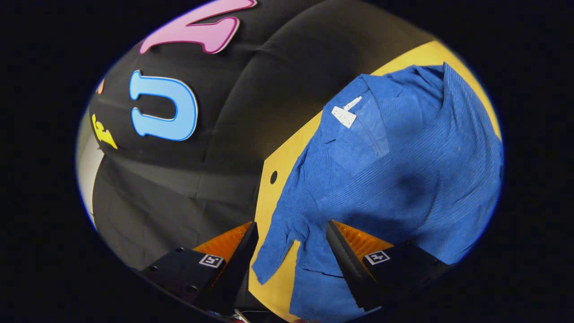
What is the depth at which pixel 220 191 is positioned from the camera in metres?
0.715

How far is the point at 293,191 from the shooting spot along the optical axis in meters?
0.363

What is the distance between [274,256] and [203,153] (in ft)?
1.666

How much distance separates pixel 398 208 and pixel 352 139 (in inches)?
6.36

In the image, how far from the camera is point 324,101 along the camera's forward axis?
34.6cm

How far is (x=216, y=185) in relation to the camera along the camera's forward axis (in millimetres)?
684

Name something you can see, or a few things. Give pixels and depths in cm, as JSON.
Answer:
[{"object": "white neck label", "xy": [344, 115], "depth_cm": 27.8}]

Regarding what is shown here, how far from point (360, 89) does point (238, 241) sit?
1.179 feet

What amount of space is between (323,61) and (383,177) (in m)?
0.285

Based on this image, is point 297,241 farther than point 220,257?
Yes

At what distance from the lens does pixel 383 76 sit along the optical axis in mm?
189

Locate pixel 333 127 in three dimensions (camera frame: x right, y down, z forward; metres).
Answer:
(0.101, -0.093, 0.293)

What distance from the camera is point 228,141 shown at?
488 mm

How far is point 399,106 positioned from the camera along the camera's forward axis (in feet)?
0.532

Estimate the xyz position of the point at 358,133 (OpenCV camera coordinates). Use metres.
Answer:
(0.131, -0.066, 0.234)

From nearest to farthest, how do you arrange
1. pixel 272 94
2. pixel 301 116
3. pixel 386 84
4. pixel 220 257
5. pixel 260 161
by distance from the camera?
1. pixel 220 257
2. pixel 386 84
3. pixel 272 94
4. pixel 301 116
5. pixel 260 161

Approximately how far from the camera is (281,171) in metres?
0.480

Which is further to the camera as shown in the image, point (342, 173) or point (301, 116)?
point (301, 116)
